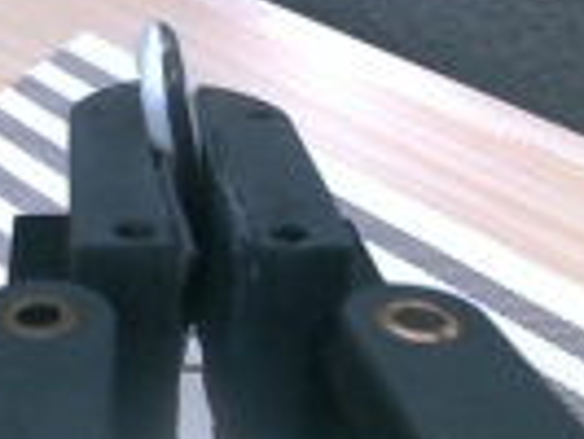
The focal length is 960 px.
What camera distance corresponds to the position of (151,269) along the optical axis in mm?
79

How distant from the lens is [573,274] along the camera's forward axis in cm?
34.6

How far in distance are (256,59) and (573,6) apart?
4.066 ft

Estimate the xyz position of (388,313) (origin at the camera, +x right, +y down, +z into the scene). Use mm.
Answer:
(7, 7, 75)

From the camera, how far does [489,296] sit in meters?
0.336

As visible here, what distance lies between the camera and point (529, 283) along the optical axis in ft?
1.121

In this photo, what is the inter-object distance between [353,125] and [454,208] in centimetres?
5.3

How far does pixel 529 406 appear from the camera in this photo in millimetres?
68

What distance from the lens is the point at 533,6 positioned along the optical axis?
5.053 ft

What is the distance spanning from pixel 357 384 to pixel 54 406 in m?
0.022

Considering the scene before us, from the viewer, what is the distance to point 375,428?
0.069 m

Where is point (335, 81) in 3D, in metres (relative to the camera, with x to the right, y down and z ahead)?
(0.017, -0.058, 0.405)

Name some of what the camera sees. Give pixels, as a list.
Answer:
- handle (164, 94)

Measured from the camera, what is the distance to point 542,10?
1.529 metres
